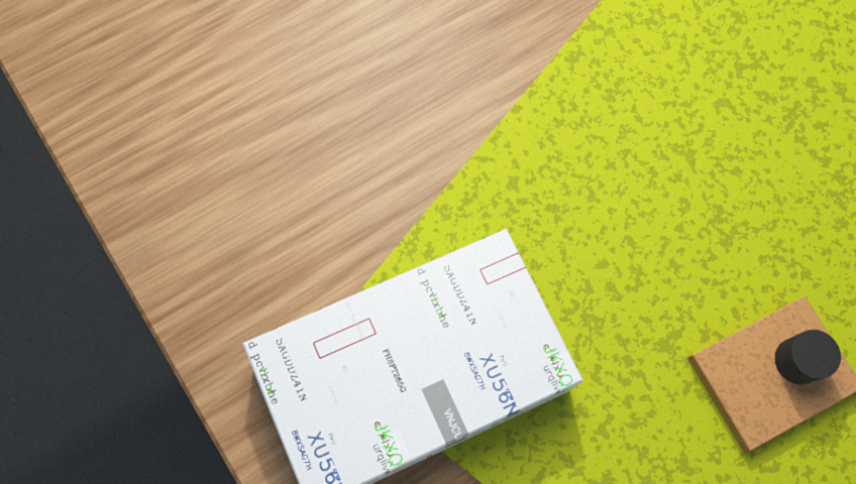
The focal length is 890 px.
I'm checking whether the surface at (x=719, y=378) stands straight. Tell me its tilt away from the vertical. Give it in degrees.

90°

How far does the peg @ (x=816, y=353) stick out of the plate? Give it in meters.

0.018 m

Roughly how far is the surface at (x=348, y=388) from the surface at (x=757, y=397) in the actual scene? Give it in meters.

0.180 m

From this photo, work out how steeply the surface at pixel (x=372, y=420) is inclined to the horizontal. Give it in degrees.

0°

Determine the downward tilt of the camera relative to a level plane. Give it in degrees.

73°

